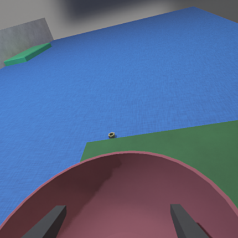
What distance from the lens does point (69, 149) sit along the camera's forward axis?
1.010 ft

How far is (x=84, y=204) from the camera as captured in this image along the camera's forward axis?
19.0 cm

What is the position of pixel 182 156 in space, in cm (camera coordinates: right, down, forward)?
(7.8, 4.6, 23.2)

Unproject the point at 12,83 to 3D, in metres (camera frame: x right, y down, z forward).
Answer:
(-0.400, -0.134, 0.748)

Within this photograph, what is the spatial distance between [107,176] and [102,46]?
0.834 m

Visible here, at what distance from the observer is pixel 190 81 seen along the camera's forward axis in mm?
397

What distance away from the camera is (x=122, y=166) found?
0.629 feet

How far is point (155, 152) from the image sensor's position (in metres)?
0.250

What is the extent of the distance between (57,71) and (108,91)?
0.361 m

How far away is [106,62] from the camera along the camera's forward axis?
2.225 ft

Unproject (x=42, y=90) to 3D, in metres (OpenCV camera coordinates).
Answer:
(-0.224, -0.082, 0.582)

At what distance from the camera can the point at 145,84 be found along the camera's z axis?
0.441 metres

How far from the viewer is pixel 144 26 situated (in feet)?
3.737

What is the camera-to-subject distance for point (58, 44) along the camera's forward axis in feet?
4.415

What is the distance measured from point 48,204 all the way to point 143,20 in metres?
1.462
